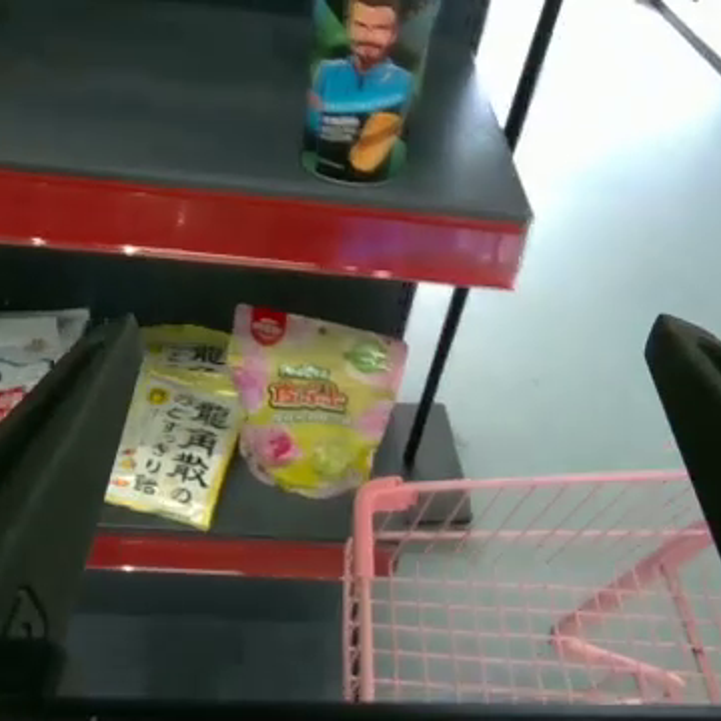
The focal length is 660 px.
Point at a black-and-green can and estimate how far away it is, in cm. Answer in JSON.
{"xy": [371, 31], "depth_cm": 33.7}
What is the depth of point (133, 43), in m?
0.515
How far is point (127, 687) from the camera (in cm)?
93.4
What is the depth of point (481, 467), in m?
1.562
